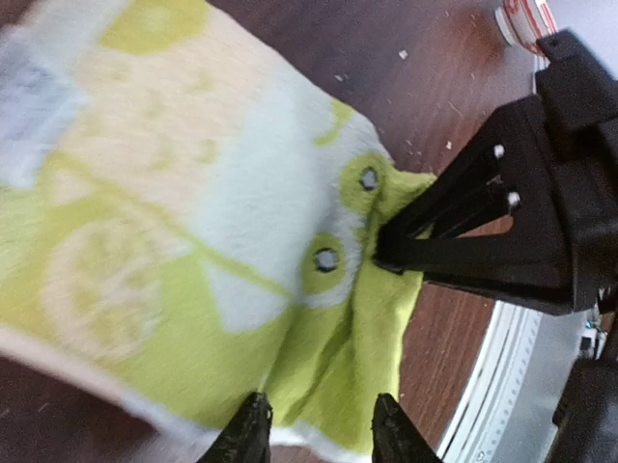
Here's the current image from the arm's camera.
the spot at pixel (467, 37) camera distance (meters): 0.228
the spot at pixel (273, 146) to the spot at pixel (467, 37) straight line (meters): 0.242
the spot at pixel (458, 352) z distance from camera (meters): 0.198
